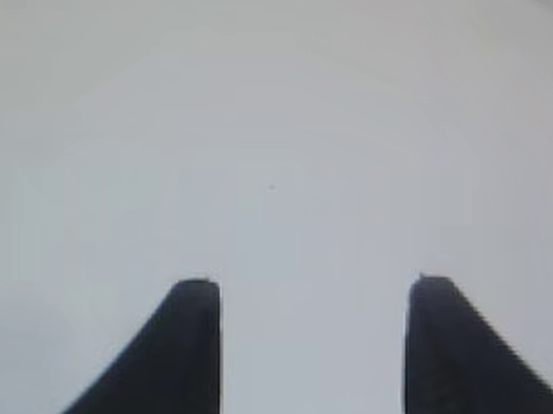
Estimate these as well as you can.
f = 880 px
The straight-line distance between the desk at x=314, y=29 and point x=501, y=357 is 14.9 in.
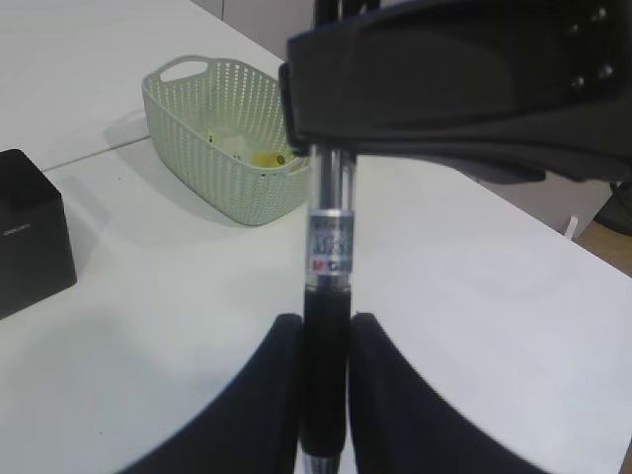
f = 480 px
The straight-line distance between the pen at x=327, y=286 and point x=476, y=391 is 15.1 in.
